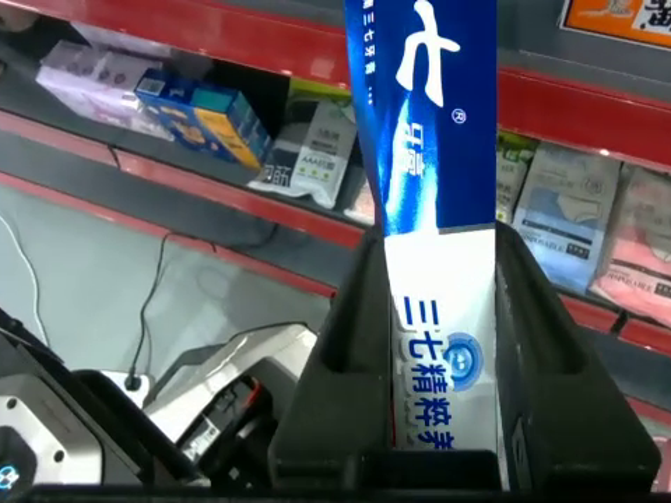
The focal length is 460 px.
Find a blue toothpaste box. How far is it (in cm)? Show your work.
Pixel: (566, 197)
Edges: (518, 207), (604, 228)
Span in the image = √((604 − 518)² + (228 − 207)²) = 89 px
Actual span ≈ 11.9 cm
Distance = focal length × actual span / span in the image = 460 × 11.9 / 89 = 61.5 cm
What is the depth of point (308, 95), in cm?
76.4
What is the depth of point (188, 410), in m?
0.95
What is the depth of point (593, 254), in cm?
61.0
